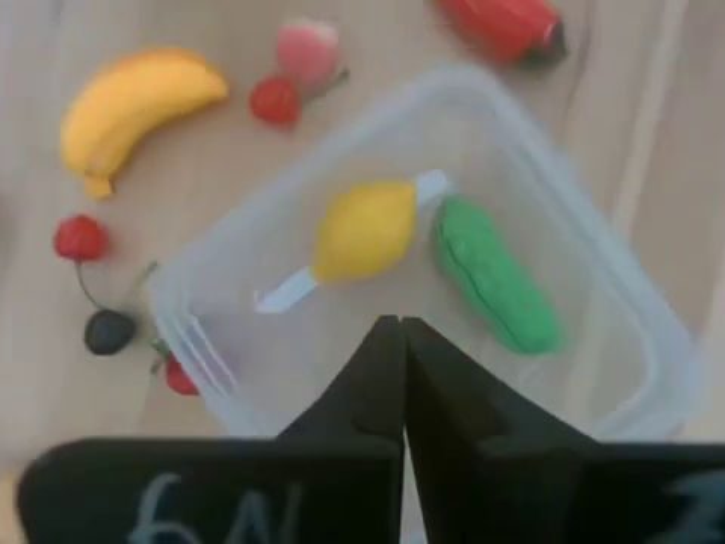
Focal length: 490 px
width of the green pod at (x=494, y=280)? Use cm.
3.0 centimeters

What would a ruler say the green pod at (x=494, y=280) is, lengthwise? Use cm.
8.6 centimeters

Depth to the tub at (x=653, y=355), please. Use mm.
253 millimeters

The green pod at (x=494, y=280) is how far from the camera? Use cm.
22.9 centimeters

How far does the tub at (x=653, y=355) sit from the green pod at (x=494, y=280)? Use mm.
102 millimeters

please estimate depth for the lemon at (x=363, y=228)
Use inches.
8.7 inches

